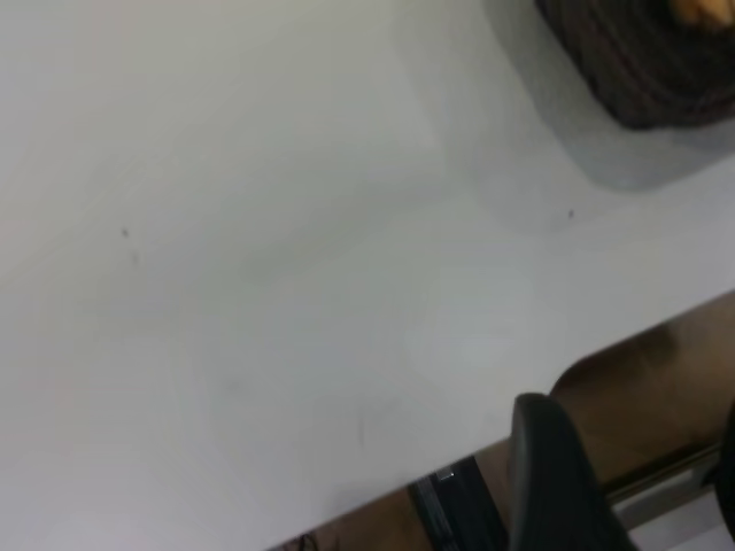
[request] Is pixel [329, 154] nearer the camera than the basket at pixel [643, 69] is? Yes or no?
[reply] no
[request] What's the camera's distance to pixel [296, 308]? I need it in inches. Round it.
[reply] 18 in
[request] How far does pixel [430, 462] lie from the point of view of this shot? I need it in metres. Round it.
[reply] 0.44 m
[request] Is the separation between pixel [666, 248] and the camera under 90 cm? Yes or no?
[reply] yes
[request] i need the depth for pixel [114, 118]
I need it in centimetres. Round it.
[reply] 51 cm
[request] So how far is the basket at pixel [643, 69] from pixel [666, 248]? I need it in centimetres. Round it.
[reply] 13 cm
